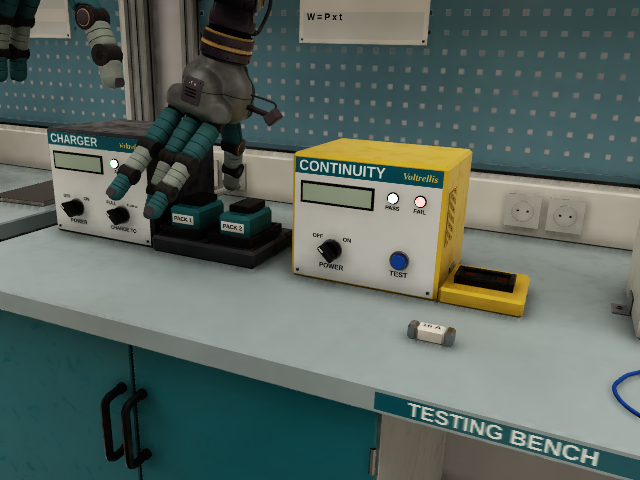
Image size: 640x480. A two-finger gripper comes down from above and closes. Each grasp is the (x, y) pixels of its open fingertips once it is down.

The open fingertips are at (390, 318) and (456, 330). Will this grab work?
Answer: No

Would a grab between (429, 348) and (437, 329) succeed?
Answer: Yes

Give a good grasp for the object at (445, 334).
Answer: [[398, 331], [463, 345]]

